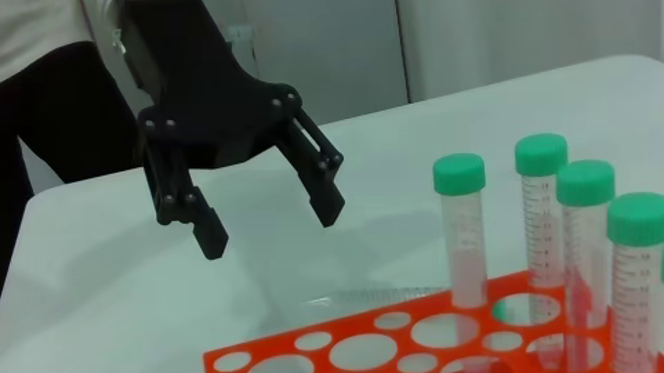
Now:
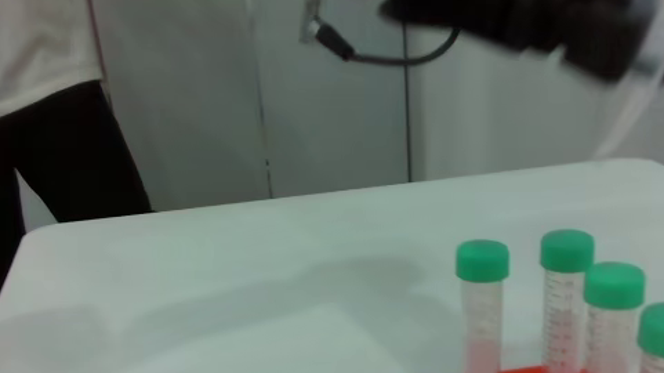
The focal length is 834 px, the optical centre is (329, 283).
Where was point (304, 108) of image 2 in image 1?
[294, 43]
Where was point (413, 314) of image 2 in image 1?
[410, 236]
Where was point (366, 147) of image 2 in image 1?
[361, 76]
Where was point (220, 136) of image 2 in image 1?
hidden
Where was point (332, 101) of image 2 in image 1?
[321, 33]
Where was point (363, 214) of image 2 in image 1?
[356, 144]
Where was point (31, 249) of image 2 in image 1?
[34, 213]
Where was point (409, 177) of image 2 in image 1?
[407, 102]
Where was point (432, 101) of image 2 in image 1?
[422, 21]
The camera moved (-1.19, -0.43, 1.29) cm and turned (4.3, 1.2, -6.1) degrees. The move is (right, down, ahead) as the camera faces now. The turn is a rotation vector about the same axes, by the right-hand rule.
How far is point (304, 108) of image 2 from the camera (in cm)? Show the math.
Same point in image 1: (294, 43)
Lens distortion: small
With the camera's turn undone = (294, 43) rotated by (-4.3, -1.2, 6.1) degrees = (299, 106)
Shift in x = 299 − 304 = -5 px, too small to triangulate
Depth by eye ≈ 219.1 cm
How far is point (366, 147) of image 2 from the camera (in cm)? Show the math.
Same point in image 1: (361, 76)
Lens distortion: small
With the camera's turn undone = (361, 76) rotated by (-4.3, -1.2, 6.1) degrees = (361, 145)
Shift in x = 361 − 366 = -5 px, too small to triangulate
Depth by eye ≈ 224.7 cm
